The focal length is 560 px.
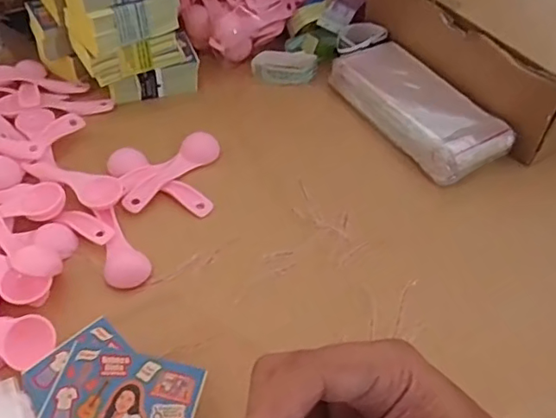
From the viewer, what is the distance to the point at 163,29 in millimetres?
559

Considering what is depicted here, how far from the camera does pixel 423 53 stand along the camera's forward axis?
58.5cm

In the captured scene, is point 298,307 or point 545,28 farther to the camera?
point 545,28

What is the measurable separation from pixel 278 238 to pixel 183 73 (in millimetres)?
246

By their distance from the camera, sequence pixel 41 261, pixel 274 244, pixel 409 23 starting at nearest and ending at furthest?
1. pixel 41 261
2. pixel 274 244
3. pixel 409 23

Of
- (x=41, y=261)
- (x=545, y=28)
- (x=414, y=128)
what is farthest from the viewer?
(x=545, y=28)

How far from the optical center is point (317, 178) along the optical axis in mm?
526

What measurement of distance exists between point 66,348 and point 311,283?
0.184m

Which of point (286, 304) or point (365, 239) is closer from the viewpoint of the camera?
point (286, 304)

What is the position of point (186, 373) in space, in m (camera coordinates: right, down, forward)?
(-0.059, 0.107, 0.360)

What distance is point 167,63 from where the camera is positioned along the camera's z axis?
58.8cm

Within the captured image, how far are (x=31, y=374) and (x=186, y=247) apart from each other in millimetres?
153

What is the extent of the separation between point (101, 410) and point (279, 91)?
0.387 m

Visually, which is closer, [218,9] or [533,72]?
[533,72]

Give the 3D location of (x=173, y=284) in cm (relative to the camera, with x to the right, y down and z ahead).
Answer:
(-8.2, 5.9, 43.2)

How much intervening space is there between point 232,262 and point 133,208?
104mm

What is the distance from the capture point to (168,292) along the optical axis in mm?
426

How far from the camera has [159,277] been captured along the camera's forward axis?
0.439m

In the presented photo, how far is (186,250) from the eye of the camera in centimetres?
46.1

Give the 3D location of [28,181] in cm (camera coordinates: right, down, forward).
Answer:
(-22.4, -2.4, 49.9)

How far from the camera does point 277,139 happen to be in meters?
0.559

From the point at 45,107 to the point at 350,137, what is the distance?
31.1 cm

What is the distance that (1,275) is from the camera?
1.340ft
